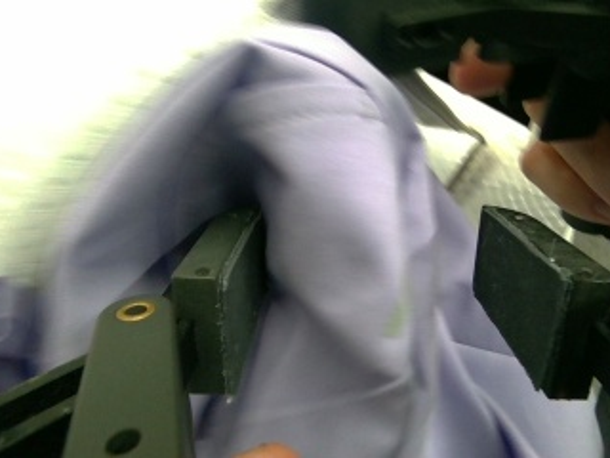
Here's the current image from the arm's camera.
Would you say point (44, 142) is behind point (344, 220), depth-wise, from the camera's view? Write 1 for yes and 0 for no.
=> 1
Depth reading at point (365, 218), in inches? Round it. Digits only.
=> 3
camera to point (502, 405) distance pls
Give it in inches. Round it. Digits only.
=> 7
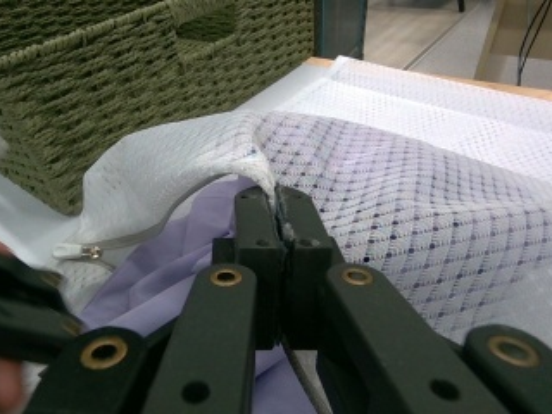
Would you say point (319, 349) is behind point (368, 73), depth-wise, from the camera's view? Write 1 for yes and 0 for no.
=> 0
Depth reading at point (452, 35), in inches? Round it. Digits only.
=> 90
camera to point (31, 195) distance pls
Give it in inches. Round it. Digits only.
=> 12
